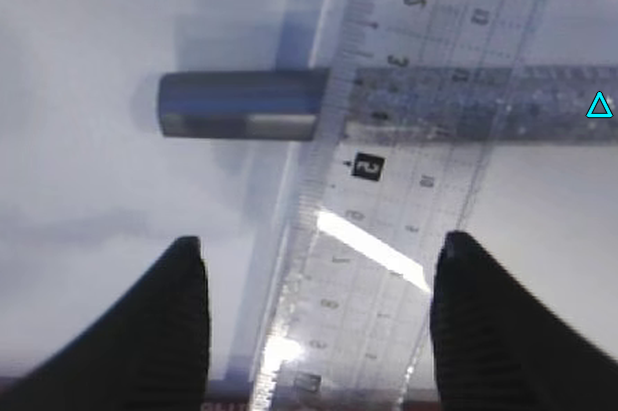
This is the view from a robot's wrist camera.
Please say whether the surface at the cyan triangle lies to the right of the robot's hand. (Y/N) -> Y.
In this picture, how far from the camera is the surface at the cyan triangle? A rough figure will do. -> 5 in.
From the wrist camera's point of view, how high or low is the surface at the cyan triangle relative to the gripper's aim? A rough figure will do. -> 1 in up.
